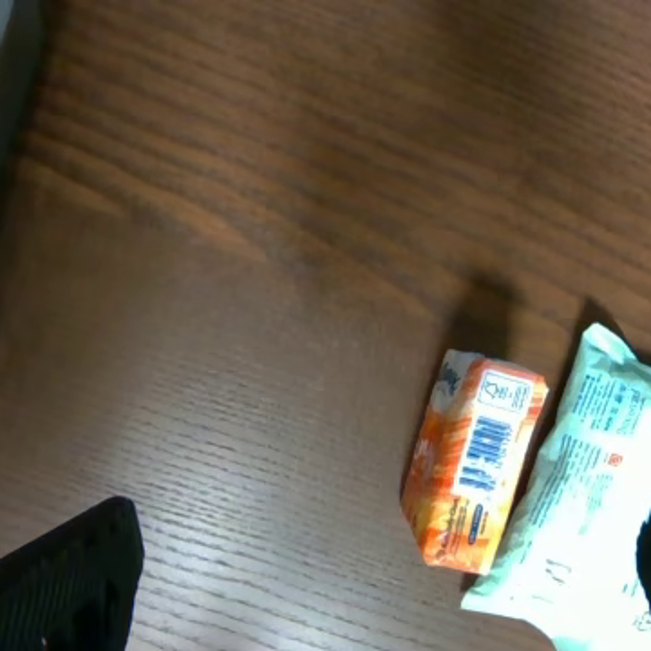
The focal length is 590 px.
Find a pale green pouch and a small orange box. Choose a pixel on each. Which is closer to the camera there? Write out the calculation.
Pale green pouch: pixel (648, 442), depth ≈ 23.4 cm
Small orange box: pixel (487, 396), depth ≈ 20.3 cm
Depths: 20.3 < 23.4
Answer: small orange box
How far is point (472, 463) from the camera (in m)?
0.203
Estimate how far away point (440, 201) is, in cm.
25.3
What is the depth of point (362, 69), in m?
0.249
